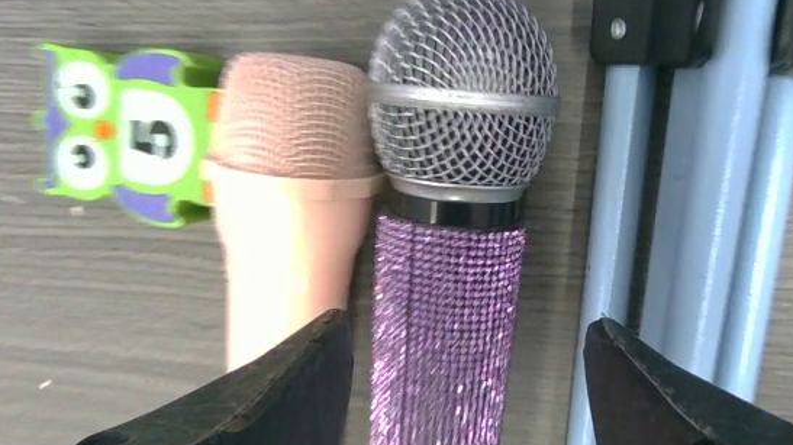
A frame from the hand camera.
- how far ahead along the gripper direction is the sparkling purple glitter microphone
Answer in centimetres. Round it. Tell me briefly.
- I'd say 5 centimetres.
